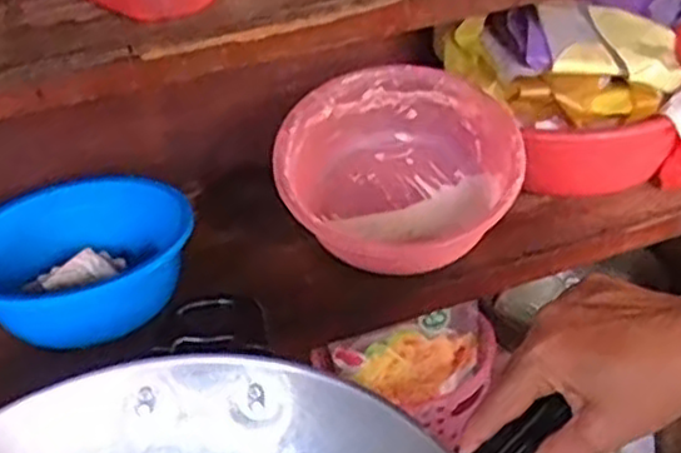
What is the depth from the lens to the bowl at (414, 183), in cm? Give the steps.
Edges: (271, 170), (525, 170)
True size across the view ~ 26.0 cm
Size in the image = 525 - 271 = 254 px
Focal length ~ 850 px
Distance from the camera = focal length * true size / size in the image = 850 * 26.0 / 254 = 87.0 cm
